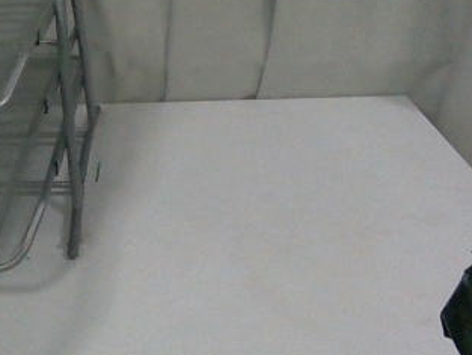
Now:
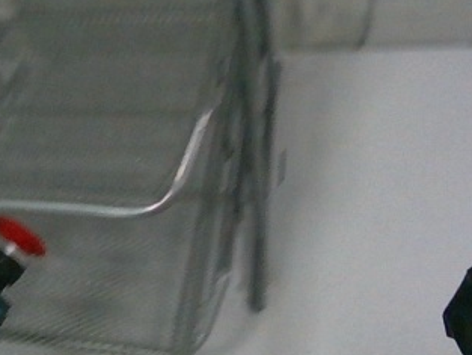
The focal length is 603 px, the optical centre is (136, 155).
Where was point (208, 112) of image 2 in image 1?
[27, 54]
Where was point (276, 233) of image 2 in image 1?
[90, 211]
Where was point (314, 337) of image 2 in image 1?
[116, 274]
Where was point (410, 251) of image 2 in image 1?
[192, 217]
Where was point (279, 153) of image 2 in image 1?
[95, 162]
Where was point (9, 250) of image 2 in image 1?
out of view
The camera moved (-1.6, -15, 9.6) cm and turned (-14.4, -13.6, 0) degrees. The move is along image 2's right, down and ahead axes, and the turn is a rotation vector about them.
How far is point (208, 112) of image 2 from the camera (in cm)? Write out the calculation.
In image 1: (27, 54)
Lens distortion: small
With the camera's turn undone = (27, 54) rotated by (14.4, 13.6, 0) degrees = (169, -110)
Parallax in y = -110 − 112 = -222 px
Pixels from centre = -110 − 155 = -265 px
Depth = (focal length × move down − pixels from centre × move ahead) / parallax = (603 × (-15) − (-265) × 9.6) / (-222) = (-9045 − (-2544)) / (-222) = -6501 / (-222) = 29.3 cm
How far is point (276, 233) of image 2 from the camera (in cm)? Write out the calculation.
In image 1: (90, 211)
Lens distortion: small
With the camera's turn undone = (90, 211) rotated by (14.4, 13.6, 0) degrees = (235, 58)
Parallax in y = 58 − 233 = -175 px
Pixels from centre = 58 − 155 = -97 px
Depth = (focal length × move down − pixels from centre × move ahead) / parallax = (603 × (-15) − (-97) × 9.6) / (-175) = (-9045 − (-931.2)) / (-175) = -8113.8 / (-175) = 46.4 cm
